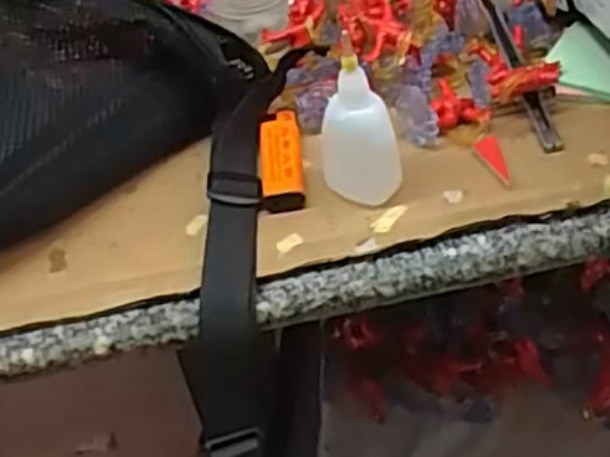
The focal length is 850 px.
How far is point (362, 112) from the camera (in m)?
0.439
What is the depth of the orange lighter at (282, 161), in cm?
49.7
